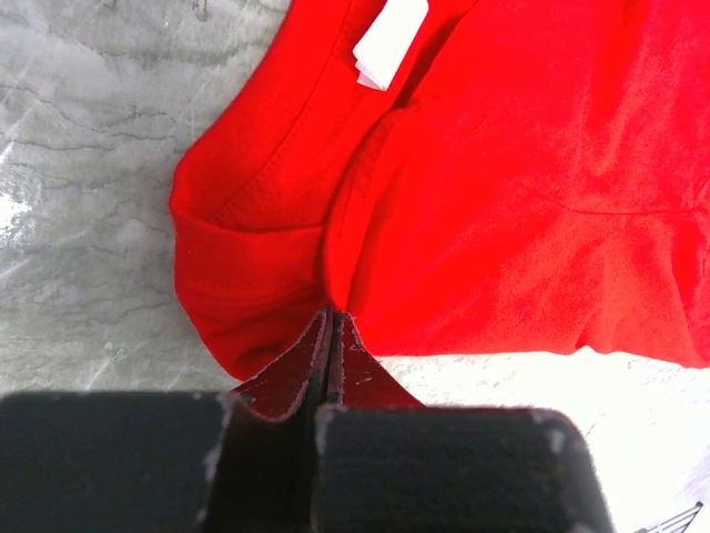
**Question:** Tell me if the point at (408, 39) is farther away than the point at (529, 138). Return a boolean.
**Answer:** false

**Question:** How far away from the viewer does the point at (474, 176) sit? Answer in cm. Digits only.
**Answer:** 16.5

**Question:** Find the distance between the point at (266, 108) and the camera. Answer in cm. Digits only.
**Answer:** 12.8

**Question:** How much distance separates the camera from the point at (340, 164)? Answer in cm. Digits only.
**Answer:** 14.6

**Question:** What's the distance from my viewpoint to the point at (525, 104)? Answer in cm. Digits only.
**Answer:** 16.0

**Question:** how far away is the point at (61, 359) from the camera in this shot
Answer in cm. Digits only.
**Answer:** 13.3

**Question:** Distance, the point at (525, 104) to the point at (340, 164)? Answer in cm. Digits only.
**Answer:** 7.4

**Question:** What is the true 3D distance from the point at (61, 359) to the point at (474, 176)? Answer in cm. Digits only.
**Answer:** 15.3

